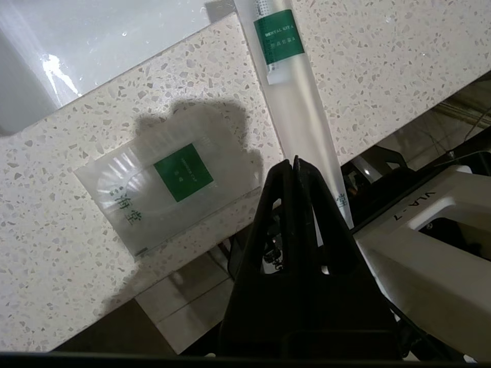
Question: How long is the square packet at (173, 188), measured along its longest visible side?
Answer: It's 99 mm long.

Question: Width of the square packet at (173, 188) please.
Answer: I'd put it at 69 mm.

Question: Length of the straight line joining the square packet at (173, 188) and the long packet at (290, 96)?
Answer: Best guess: 100 mm.

